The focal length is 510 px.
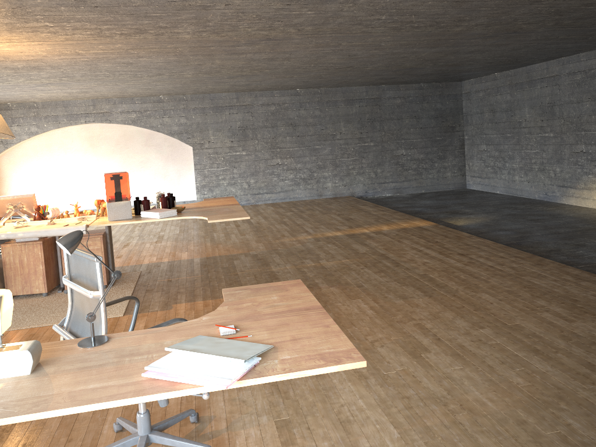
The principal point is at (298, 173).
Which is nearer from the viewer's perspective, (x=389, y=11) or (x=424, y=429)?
(x=424, y=429)

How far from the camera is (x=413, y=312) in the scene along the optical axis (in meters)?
4.00

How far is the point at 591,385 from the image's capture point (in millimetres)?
2739

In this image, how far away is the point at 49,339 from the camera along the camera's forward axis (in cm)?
396

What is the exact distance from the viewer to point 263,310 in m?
2.06

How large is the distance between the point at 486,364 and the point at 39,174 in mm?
10324

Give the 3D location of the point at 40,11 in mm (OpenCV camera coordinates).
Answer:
(-1975, -1244, 3939)

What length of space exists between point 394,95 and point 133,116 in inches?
232

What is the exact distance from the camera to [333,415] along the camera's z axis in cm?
261

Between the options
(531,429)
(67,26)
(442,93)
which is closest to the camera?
(531,429)

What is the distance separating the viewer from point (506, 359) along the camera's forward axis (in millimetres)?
3103

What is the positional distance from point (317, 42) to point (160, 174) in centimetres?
649

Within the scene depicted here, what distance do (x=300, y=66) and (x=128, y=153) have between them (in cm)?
519

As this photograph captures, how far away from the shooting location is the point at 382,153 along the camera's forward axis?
1209 centimetres

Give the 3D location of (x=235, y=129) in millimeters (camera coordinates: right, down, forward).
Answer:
(-1384, -975, 11367)

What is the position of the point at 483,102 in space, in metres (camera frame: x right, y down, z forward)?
(4.18, -1.59, 11.55)

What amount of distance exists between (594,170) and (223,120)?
7.22m

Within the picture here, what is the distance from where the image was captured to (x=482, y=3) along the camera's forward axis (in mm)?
4651

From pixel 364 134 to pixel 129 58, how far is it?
679 cm

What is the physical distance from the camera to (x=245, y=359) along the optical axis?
5.01 ft

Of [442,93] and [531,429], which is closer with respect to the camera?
[531,429]

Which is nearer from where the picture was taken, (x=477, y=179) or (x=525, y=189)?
(x=525, y=189)

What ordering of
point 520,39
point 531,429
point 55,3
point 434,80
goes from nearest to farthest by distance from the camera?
point 531,429 < point 55,3 < point 520,39 < point 434,80
